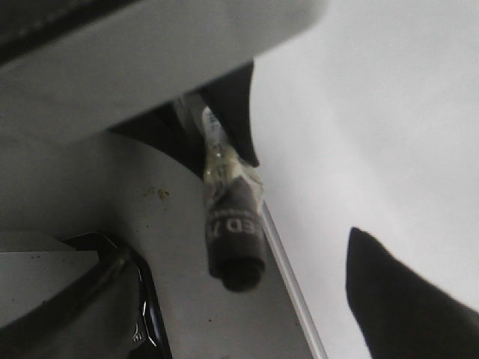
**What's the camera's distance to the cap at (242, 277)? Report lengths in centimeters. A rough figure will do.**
12 cm

